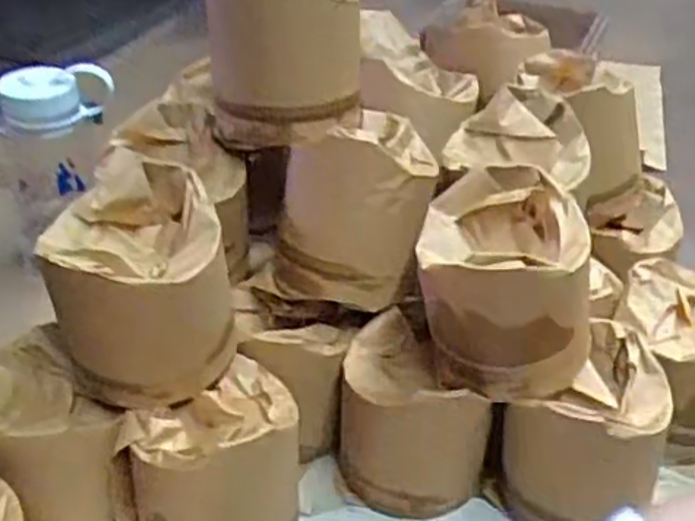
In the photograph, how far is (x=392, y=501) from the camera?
0.580 m

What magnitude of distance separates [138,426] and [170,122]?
0.758ft

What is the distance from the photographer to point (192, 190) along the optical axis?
1.711 ft

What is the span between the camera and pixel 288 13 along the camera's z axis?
22.19 inches

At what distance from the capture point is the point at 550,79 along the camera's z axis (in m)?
0.721

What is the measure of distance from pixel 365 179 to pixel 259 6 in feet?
0.431

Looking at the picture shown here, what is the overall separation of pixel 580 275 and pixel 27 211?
588 millimetres

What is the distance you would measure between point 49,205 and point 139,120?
0.979 ft

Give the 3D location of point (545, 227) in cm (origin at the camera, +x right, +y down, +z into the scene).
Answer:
(12.1, -2.0, 52.2)

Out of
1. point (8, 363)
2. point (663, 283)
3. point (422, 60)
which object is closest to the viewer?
point (8, 363)

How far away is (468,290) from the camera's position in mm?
487

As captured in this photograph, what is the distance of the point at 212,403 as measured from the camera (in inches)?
20.83

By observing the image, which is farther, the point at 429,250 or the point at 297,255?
the point at 297,255

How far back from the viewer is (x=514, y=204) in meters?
0.532

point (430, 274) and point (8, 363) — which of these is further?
point (8, 363)

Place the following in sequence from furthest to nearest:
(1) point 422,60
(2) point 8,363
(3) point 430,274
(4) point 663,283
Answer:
(1) point 422,60 → (4) point 663,283 → (2) point 8,363 → (3) point 430,274

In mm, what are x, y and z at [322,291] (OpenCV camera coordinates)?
(-17, 22, 588)

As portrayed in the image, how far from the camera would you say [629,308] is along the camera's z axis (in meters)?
0.606

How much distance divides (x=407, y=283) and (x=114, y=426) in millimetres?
216

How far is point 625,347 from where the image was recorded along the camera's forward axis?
0.572 m

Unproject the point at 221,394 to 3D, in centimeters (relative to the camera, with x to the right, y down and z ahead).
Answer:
(-8.2, 8.7, 55.8)

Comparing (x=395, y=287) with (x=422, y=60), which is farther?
(x=422, y=60)

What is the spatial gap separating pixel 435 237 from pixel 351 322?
108 millimetres
